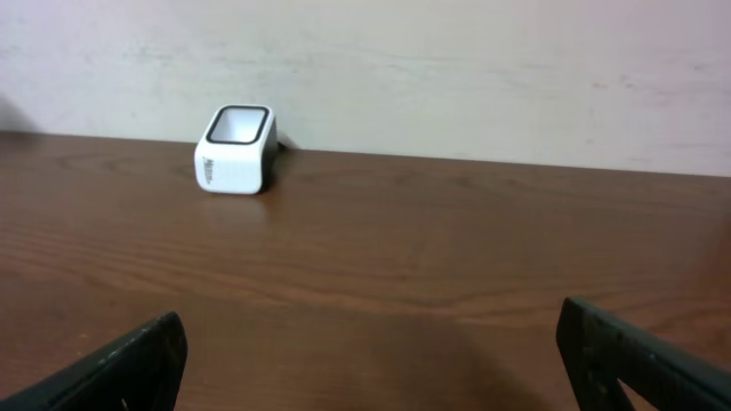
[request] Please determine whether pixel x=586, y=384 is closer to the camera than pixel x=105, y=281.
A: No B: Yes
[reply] B
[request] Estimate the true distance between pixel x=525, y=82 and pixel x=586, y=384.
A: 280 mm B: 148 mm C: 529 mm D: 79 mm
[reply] C
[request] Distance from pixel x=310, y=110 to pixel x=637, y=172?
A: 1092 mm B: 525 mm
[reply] B
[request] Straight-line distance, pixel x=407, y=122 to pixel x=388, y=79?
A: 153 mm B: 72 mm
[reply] B
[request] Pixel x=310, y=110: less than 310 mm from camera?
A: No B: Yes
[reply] A
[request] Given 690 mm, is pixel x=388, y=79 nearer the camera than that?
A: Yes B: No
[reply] A
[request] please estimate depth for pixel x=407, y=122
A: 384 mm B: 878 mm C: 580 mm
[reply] C
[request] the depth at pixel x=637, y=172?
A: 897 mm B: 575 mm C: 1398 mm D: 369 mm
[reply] B
